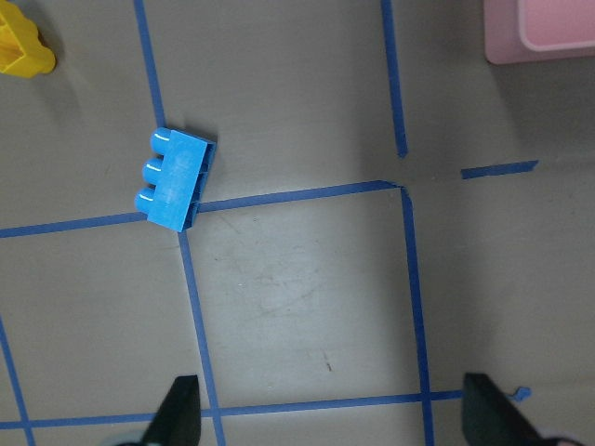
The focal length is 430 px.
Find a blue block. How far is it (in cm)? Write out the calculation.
Location: (177, 174)
Endpoints: (159, 224), (186, 134)
Size in pixels = sqrt((186 - 159)^2 + (224 - 134)^2) = 94 px
True size ≈ 9.3 cm
Depth = focal length * true size / size in pixels = 430 * 9.3 / 94 = 42.5 cm
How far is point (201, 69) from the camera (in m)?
0.43
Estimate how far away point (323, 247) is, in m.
0.46
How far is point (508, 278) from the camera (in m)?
0.44
